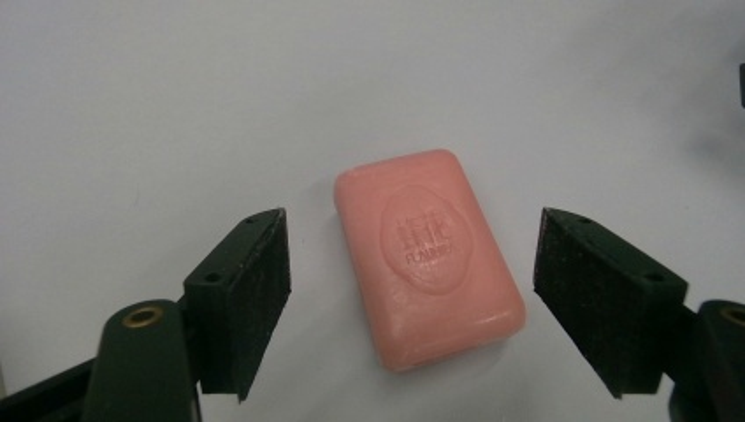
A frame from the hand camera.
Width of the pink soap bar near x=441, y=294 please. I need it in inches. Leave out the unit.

2.0

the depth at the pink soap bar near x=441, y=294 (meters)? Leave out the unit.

0.127

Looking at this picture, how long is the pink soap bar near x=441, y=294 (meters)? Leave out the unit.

0.074

